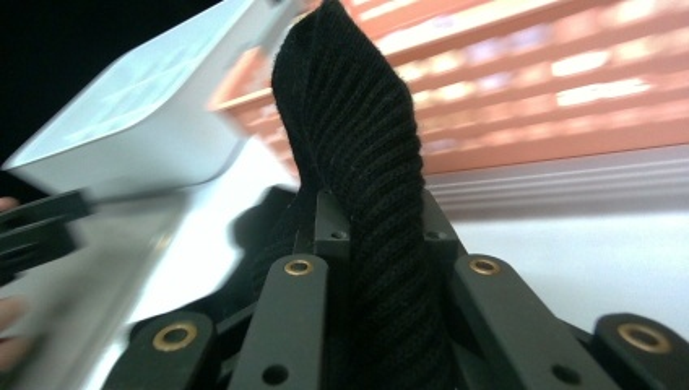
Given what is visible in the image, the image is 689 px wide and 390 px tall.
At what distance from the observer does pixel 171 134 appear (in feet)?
0.913

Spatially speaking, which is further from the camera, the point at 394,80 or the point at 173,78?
the point at 173,78

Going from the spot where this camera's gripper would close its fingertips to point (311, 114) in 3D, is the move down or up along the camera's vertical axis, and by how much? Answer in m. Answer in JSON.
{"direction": "up", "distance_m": 0.030}

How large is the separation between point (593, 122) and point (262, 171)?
22.3 centimetres

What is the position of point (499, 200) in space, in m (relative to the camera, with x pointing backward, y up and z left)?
(-0.169, -0.003, -0.075)

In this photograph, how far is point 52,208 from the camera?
27.5cm

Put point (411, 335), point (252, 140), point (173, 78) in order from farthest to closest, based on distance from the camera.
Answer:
point (173, 78)
point (252, 140)
point (411, 335)

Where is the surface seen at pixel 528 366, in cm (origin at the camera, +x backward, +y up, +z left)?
(-4.6, -2.3, -2.4)

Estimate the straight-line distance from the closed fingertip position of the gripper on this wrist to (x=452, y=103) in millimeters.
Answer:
74

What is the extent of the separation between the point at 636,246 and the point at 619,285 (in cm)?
1.7

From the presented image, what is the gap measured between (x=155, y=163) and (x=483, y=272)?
0.308 m

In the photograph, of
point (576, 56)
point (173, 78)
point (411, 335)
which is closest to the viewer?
point (411, 335)

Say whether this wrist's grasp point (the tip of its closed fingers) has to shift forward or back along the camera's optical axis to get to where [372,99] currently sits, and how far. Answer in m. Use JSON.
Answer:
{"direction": "back", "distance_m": 0.019}

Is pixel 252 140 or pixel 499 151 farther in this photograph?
pixel 252 140

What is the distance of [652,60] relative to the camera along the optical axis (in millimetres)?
120

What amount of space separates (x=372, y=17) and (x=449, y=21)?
0.084 metres

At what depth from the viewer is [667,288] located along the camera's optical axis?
118 mm

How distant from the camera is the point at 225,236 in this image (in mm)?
257

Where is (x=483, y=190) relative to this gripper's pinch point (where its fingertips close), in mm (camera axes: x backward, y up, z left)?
(-64, 8, -61)

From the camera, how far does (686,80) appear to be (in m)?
0.123

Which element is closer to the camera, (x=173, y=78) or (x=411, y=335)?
(x=411, y=335)

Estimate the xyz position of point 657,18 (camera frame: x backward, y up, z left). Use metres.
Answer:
(-0.110, 0.055, -0.098)

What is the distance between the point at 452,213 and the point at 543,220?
4.0 cm

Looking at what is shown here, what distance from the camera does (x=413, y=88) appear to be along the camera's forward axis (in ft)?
0.504

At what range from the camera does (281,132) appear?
199mm

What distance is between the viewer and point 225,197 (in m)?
0.291

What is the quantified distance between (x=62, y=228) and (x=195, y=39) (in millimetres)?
356
